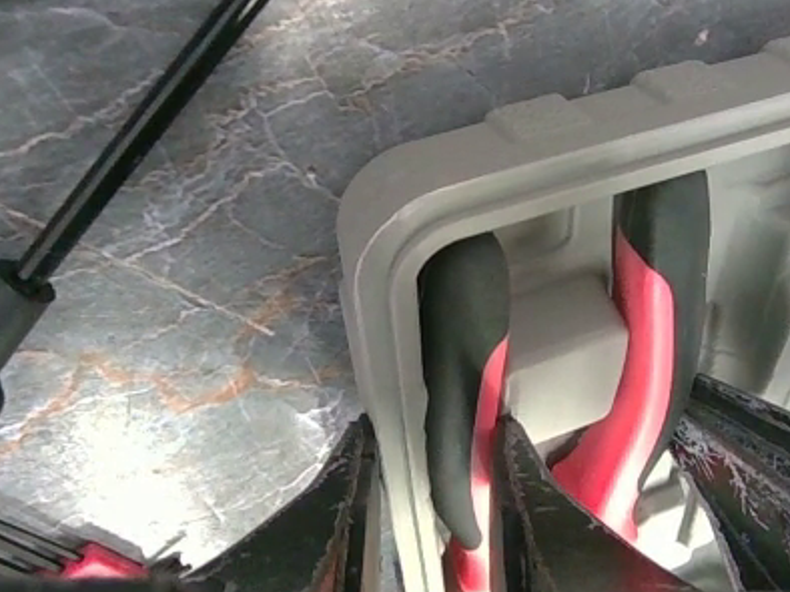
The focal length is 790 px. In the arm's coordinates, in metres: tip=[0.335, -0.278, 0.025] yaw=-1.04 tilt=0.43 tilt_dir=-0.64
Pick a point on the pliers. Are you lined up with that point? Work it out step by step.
Pliers: at (662, 217)
Going straight down, the gripper lands at: (406, 382)
Offset right in the image ≈ 0.039 m
Offset up in the image ≈ 0.042 m
Image right, in the arm's axes = (cos(yaw), sin(yaw)) = (cos(-1.04), sin(-1.04)) = (0.506, -0.862)
Image up, in the arm's axes = (-sin(yaw), cos(yaw)) = (0.862, 0.506)
Move = offset right * image right + offset up * image up = 0.039 * (0.506, -0.862) + 0.042 * (0.862, 0.506) = (0.056, -0.012) m
Target = tip + move = (0.335, -0.278) + (0.056, -0.012) = (0.391, -0.290) m
Distance to move = sqrt(0.056^2 + (-0.012)^2) = 0.057 m
Lined up (within 0.02 m)? 0.057 >= 0.02, so no
